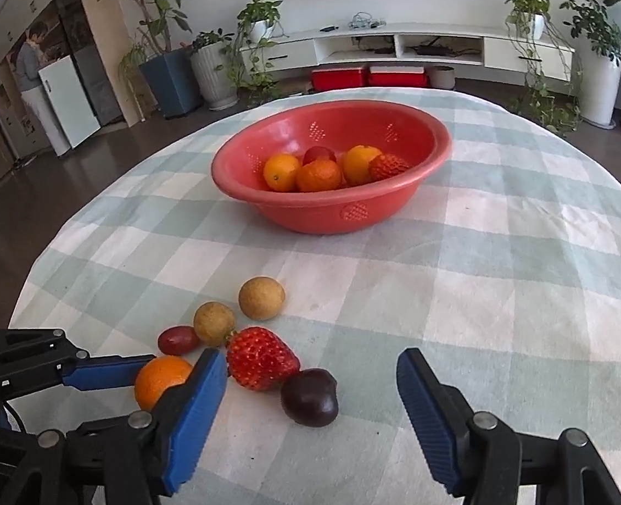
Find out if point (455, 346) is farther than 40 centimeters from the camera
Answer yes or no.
No
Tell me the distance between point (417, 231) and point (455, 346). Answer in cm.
About 10.0 centimeters, straight-line.
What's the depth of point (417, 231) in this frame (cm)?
Approximately 24.5 centimeters.
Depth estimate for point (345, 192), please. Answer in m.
It's about 0.196 meters away.
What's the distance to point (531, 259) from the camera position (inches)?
Estimated at 8.0 inches.
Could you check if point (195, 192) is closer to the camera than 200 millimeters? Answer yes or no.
No
